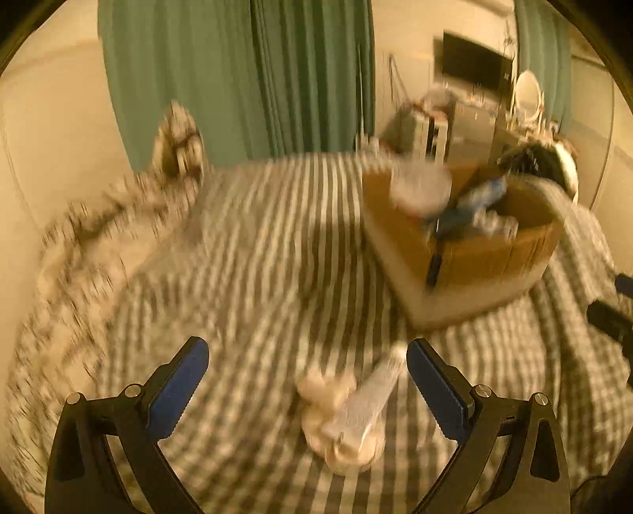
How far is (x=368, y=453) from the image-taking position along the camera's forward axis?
0.136 meters

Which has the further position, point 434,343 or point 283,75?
point 283,75

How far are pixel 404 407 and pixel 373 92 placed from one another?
2164mm

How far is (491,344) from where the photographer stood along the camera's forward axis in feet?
0.634

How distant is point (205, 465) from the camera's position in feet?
0.439

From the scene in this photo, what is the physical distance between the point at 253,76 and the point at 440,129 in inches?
56.71

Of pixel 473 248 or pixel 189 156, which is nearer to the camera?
pixel 473 248

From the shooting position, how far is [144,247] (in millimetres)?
288

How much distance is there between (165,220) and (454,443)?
435mm

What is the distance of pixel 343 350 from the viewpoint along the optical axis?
243 mm

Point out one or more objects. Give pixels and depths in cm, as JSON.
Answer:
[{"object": "white tube", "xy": [370, 399], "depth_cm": 16.4}]

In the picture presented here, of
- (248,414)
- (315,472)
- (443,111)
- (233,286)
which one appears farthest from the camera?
(443,111)

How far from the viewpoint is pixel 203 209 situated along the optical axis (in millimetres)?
415

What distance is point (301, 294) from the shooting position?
289 millimetres

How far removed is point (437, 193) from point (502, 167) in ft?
5.115

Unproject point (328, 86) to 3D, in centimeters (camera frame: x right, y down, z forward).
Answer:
(17.9, -151.8, 158.1)

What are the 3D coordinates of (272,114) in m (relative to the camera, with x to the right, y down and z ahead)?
(-0.292, -1.332, 1.744)

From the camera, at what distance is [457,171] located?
0.296 metres
